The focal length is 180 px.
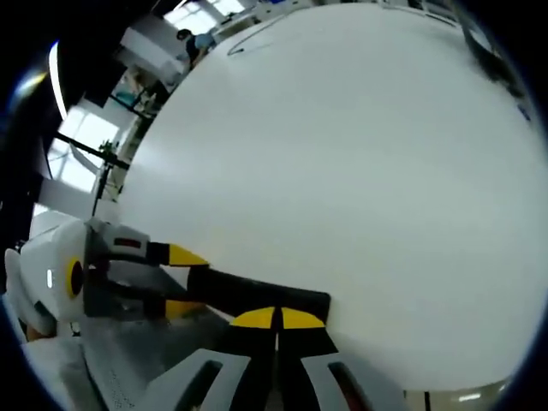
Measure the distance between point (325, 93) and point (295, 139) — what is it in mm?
79

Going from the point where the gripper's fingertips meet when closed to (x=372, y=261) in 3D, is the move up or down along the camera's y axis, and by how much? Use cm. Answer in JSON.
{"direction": "up", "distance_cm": 2.5}

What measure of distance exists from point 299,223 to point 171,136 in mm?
410

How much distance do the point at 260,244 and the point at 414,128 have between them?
0.609 feet

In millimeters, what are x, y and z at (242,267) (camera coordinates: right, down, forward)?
(-30, 45, 162)

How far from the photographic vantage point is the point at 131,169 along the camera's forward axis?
526 millimetres

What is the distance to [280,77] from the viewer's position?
225mm

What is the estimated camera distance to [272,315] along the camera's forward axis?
0.093m

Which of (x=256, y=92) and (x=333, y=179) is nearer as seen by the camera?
(x=333, y=179)

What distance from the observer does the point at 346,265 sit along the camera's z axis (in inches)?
4.81

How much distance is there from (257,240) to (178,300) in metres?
0.101

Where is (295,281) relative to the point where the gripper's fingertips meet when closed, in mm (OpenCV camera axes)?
(5, -6, 9)

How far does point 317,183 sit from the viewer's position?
0.494ft

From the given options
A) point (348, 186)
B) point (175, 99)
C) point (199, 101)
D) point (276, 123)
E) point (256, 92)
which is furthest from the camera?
point (175, 99)

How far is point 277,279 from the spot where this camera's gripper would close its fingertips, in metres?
0.019

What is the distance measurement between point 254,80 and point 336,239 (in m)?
0.311

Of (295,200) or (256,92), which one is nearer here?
(295,200)

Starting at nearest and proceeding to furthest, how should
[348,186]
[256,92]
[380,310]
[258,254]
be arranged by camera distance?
[380,310] → [348,186] → [258,254] → [256,92]

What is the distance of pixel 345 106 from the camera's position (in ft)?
0.515

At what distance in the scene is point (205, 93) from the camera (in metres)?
0.356

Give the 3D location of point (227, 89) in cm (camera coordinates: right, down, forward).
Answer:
(-10.0, -27.1, 29.8)

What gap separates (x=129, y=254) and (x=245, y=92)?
298 millimetres

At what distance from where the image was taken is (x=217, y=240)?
18.7 cm

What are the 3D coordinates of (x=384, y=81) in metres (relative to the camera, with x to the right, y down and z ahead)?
(0.130, -0.165, 0.140)

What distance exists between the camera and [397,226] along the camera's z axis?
0.364 ft

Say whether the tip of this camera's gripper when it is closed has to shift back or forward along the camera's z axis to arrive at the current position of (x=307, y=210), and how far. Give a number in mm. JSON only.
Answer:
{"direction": "forward", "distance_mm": 21}

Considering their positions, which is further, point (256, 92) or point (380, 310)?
point (256, 92)
